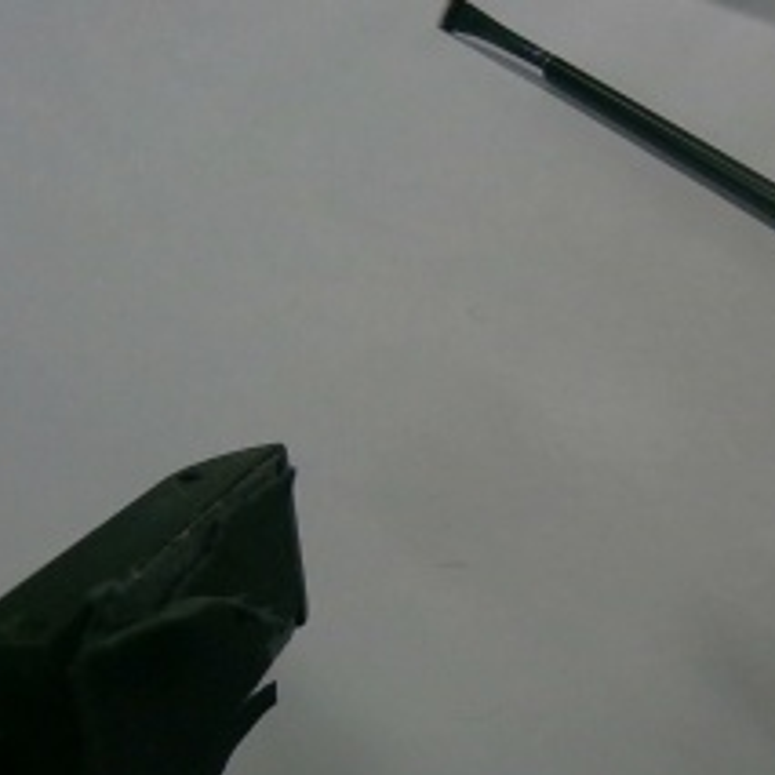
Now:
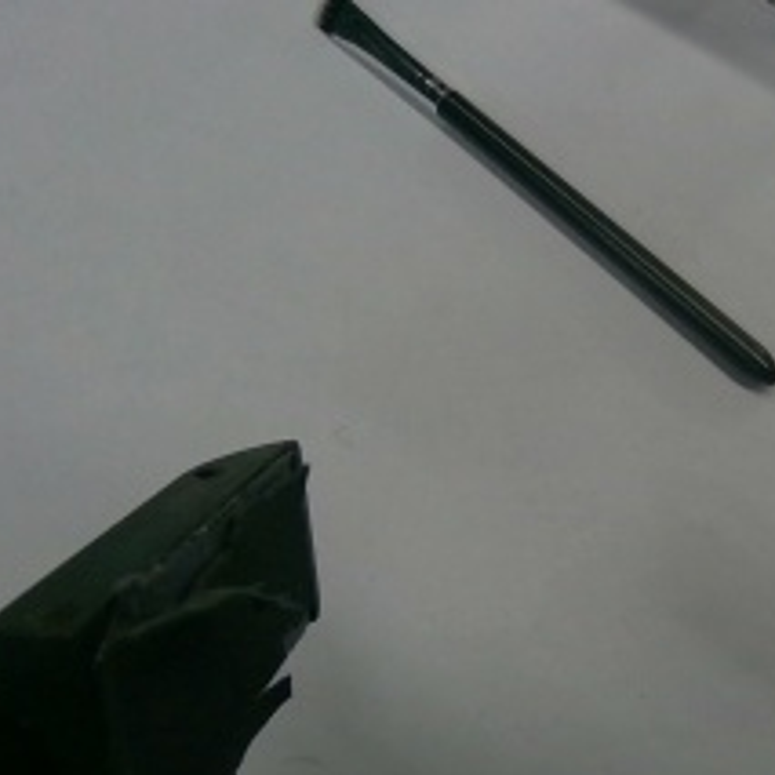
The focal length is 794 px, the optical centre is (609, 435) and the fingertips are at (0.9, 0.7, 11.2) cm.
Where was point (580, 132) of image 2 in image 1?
[663, 82]
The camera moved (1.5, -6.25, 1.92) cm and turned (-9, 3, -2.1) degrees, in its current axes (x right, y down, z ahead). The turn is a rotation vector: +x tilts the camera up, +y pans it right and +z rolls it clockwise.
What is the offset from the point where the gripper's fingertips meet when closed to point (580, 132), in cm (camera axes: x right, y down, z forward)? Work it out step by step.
In image 1: (663, 82)
Lens distortion: small
With the camera's turn undone = (663, 82) rotated by (9, -3, 2.1) degrees = (641, -77)
Disparity in y = -77 − 132 = -209 px
Pixels from centre = -77 − 435 = -512 px
Depth = (focal length × move down − pixels from centre × move ahead) ÷ disparity = (794 × (-6.25) − (-512) × 1.92) ÷ (-209) = (-4962.5 − (-983.04)) ÷ (-209) = -3979.46 ÷ (-209) = 19.0 cm
Right of the camera = (x − centre x) × depth ÷ focal length = (580 − 609) × 19.0 ÷ 794 = -0.7 cm
Down from the camera = (y − centre y) × depth ÷ focal length = (132 − 435) × 19.0 ÷ 794 = -7.3 cm
From the fingertips = (right, down, depth) − fingertips = (-0.7, -7.3, 19.0) − (0.9, 0.7, 11.2) = (-1.6, -8.0, 7.8) cm
Is that point where the fingertips would close? no
